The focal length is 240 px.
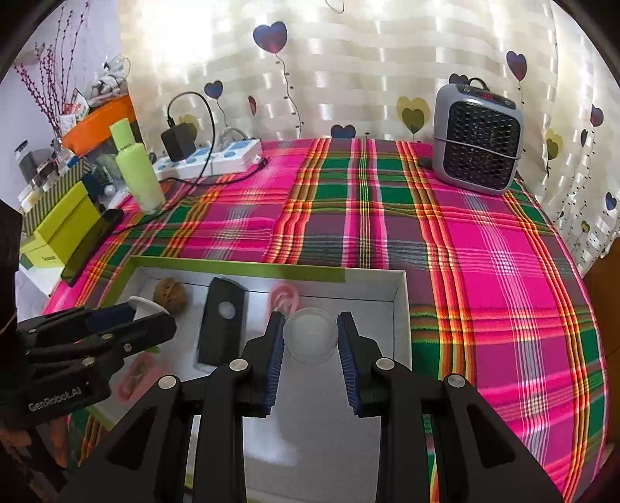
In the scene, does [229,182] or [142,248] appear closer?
[142,248]

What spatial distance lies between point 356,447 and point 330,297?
0.343ft

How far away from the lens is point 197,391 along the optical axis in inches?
2.69

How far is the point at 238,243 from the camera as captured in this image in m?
0.227

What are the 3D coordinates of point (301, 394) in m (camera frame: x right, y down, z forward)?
(-0.004, 0.083, 0.129)

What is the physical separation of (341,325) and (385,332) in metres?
0.056

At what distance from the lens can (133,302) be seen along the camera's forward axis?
131mm

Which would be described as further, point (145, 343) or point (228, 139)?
point (228, 139)

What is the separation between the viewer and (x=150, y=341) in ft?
0.369

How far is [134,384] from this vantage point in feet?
0.398

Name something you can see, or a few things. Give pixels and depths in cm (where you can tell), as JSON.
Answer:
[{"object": "grey heater", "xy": [477, 136], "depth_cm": 19.0}, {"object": "clear round lid", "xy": [310, 341]}]

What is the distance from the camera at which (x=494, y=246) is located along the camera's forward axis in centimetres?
18.4

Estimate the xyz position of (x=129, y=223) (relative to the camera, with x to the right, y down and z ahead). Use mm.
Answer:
(-288, -58, 300)

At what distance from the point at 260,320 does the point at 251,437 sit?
8.4 cm

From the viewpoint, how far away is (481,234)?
19.6cm

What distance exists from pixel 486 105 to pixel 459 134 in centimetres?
5.2

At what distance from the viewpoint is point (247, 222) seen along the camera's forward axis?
0.245 metres

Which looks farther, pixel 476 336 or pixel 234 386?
pixel 476 336
